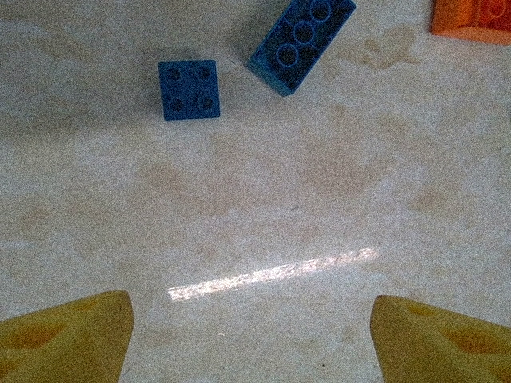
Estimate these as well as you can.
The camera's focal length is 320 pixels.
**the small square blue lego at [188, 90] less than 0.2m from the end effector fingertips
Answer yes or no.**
yes

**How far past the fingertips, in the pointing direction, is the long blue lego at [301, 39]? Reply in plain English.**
About 0.135m along the axis.

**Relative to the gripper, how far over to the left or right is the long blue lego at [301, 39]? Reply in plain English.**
Close to 0.028m right.

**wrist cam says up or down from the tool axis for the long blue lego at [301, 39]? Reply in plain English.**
The gripper should go up.

